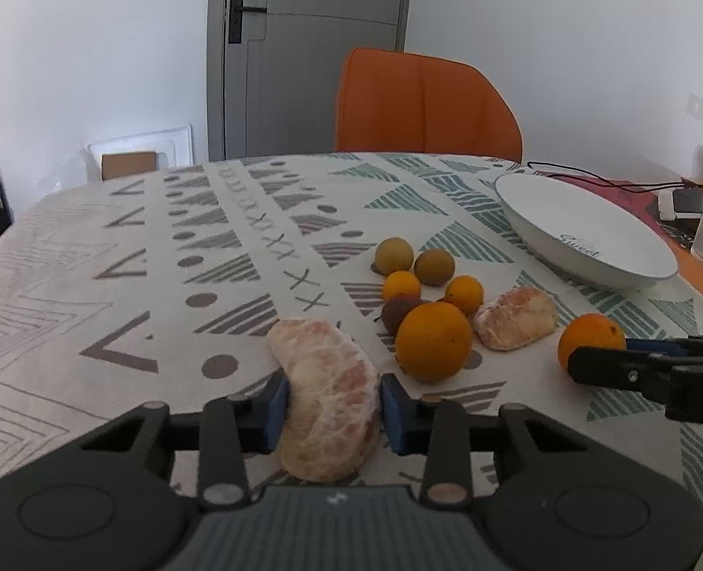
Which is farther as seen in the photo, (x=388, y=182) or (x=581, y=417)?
(x=388, y=182)

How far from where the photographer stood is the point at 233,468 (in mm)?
66

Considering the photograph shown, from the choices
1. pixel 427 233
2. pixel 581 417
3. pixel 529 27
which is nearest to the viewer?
pixel 581 417

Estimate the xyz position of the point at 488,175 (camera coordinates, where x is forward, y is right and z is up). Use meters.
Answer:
(0.467, 0.181, 0.145)

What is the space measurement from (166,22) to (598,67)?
4.892 ft

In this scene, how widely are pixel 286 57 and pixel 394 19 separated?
545 mm

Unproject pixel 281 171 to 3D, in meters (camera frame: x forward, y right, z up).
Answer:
(0.407, -0.077, 0.127)

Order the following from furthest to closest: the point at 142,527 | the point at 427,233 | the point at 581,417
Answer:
the point at 427,233 → the point at 581,417 → the point at 142,527

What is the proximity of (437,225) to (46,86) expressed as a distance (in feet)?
5.354

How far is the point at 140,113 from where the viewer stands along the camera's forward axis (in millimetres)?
1261

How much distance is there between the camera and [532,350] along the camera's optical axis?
0.687 ft

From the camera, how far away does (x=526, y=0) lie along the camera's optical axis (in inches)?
33.76

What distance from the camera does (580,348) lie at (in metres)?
0.165

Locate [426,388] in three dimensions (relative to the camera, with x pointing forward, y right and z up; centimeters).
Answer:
(18.1, 3.7, -5.1)

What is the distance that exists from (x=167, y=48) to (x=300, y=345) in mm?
1564

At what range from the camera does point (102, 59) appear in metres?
1.060

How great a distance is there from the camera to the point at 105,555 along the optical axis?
1.44 inches

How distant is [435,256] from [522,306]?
66 mm

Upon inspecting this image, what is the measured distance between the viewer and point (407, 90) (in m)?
0.732

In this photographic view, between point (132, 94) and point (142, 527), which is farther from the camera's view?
point (132, 94)

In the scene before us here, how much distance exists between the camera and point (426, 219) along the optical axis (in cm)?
33.1

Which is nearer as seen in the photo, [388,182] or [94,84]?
[388,182]

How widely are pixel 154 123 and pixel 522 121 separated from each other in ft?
4.540
